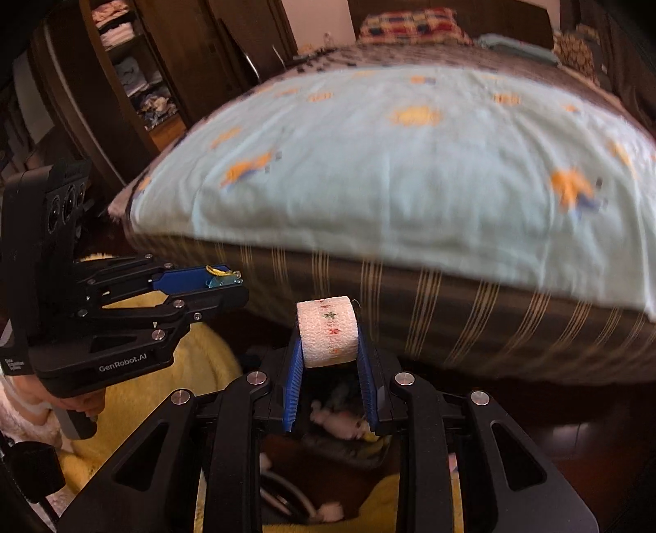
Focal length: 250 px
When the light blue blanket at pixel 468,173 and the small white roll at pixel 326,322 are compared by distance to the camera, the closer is the small white roll.
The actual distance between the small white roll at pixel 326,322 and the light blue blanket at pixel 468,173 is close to 0.13 m.
